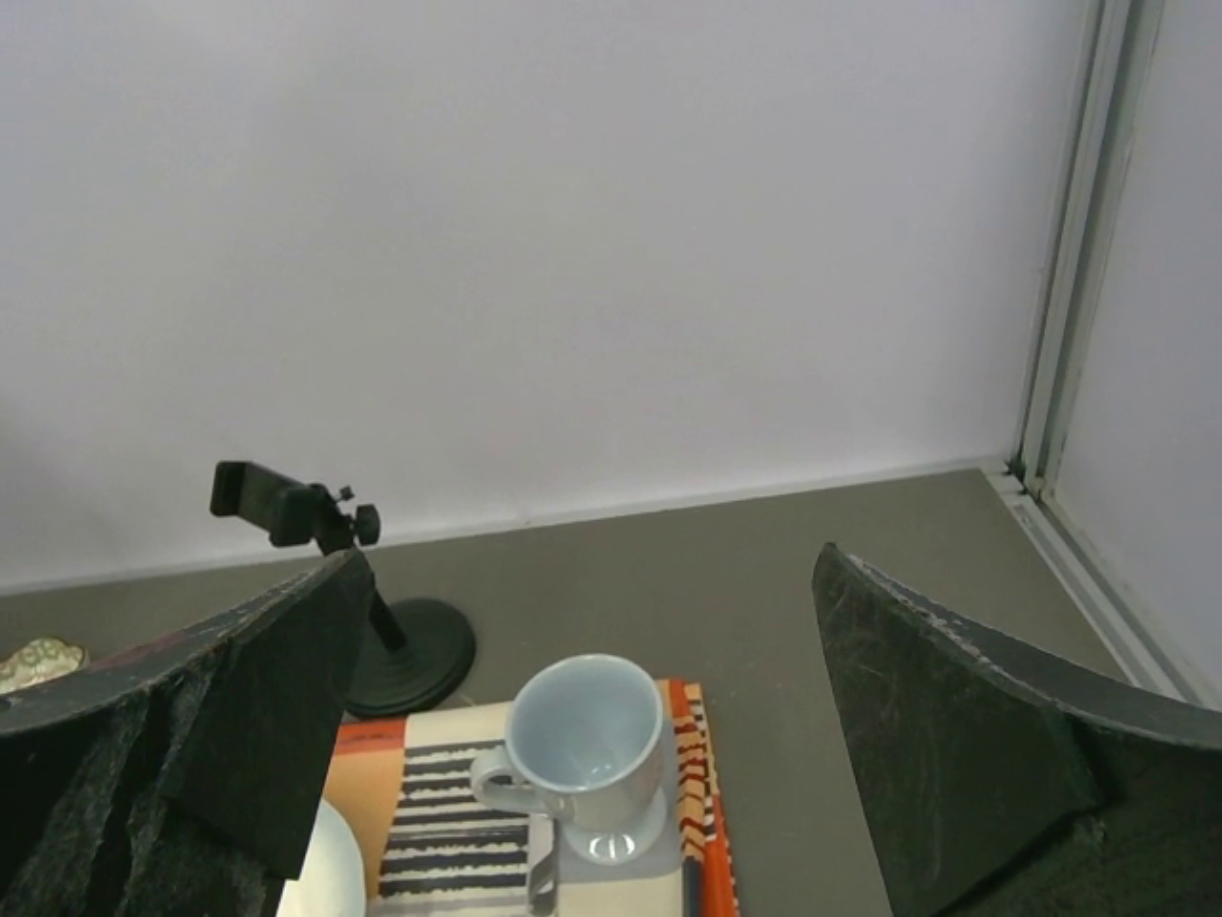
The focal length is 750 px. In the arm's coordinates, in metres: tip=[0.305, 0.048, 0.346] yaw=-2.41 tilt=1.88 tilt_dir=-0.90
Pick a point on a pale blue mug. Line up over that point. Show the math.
Pale blue mug: pixel (583, 734)
Going straight down, the gripper lands: below the image
Offset right in the image ≈ -0.055 m
Offset up in the image ≈ 0.173 m
Image right, in the arm's axes = (cos(yaw), sin(yaw)) = (cos(-2.41), sin(-2.41)) = (-0.744, -0.668)
Image up, in the arm's axes = (-sin(yaw), cos(yaw)) = (0.668, -0.744)
Move = offset right * image right + offset up * image up = -0.055 * (-0.744, -0.668) + 0.173 * (0.668, -0.744) = (0.156, -0.092) m
Goal = tip + move = (0.305, 0.048) + (0.156, -0.092) = (0.461, -0.044) m
Length of the move = sqrt(0.156^2 + (-0.092)^2) = 0.181 m
Lined up before moving (within 0.02 m)? 0.181 >= 0.02, so no
